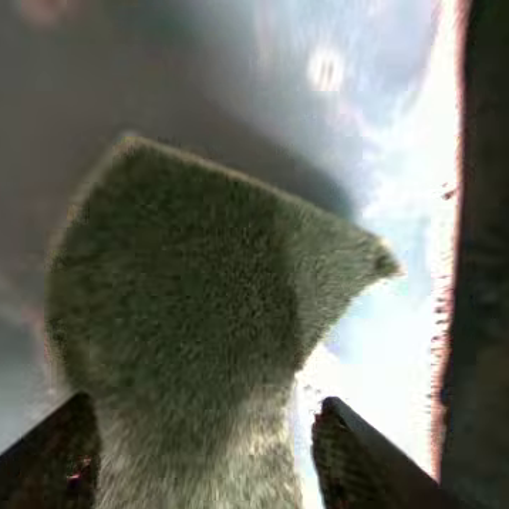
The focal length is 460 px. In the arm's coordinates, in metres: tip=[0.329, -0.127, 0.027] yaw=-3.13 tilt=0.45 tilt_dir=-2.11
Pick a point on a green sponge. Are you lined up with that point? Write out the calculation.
Green sponge: pixel (208, 272)
Spot straight below the gripper: (178, 377)
Error right in the image ≈ 0.007 m
Error up in the image ≈ 0.028 m
Image right, in the arm's axes = (cos(yaw), sin(yaw)) = (cos(-3.13), sin(-3.13)) = (-1.000, -0.012)
Image up, in the arm's axes = (-sin(yaw), cos(yaw)) = (0.012, -1.000)
Move = error right × image right + error up × image up = 0.007 × (-1.000, -0.012) + 0.028 × (0.012, -1.000) = (-0.007, -0.028) m
New position = tip + move = (0.329, -0.127) + (-0.007, -0.028) = (0.322, -0.155) m
Distance to move = √((-0.007)² + (-0.028)²) = 0.029 m
Lined up (within 0.02 m)? 0.029 ≥ 0.02, so no
